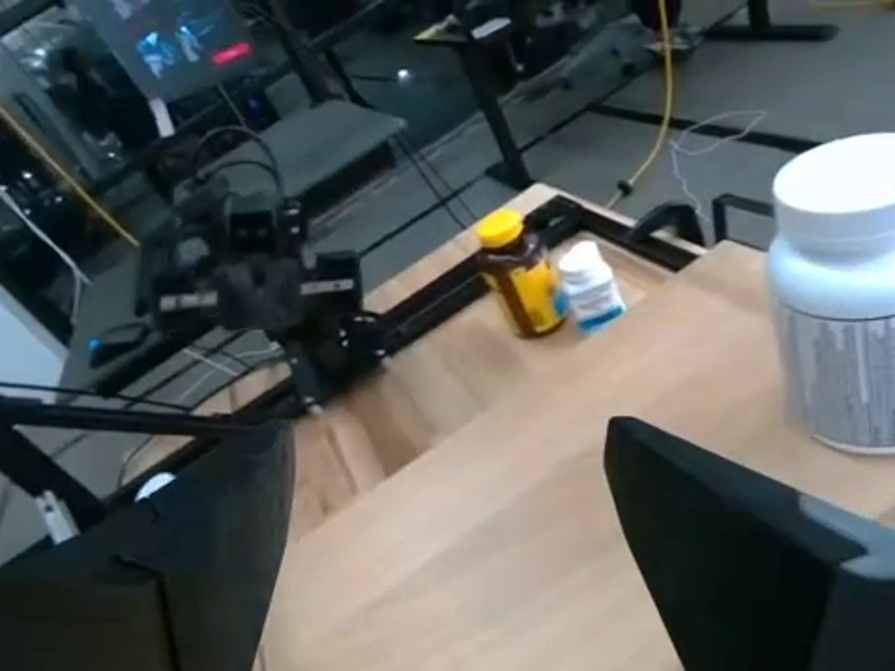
1. L/R offset to the small white round bottle at pixel 869,253 from the tips? [inches]
6.1 inches to the right
2. left shift needed to align gripper with the white cap at pixel 862,188? Return a boolean.
false
3. The small white round bottle at pixel 869,253: how far above or below the gripper axis, as the wrist camera sees it? [inches]
0.3 inches up
4. How much approach distance remains between the fingertips and the white cap at pixel 862,188? [inches]
4.8 inches
5. Along the gripper's forward direction, how far do the fingertips have left to the small white round bottle at pixel 869,253? [inches]
4.5 inches
6. Tell me whether the white cap at pixel 862,188 is above or below the gripper axis in the wrist view, and how far. [inches]
1.2 inches up
